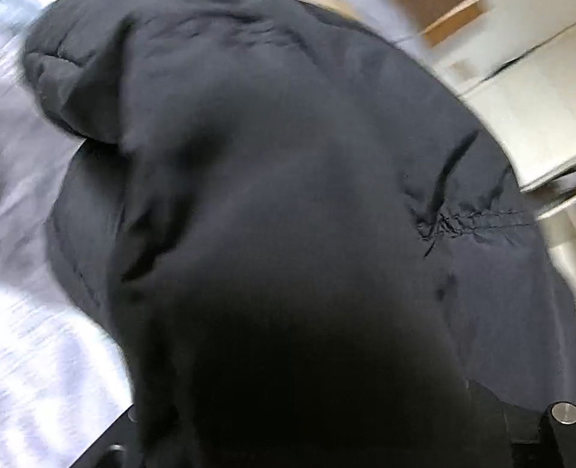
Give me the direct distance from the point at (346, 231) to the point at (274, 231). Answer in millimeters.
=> 18 millimeters
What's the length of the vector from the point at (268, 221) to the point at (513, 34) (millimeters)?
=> 2237 millimeters
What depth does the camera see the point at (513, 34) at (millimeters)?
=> 1576 millimeters
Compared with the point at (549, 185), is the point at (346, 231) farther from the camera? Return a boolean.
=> false
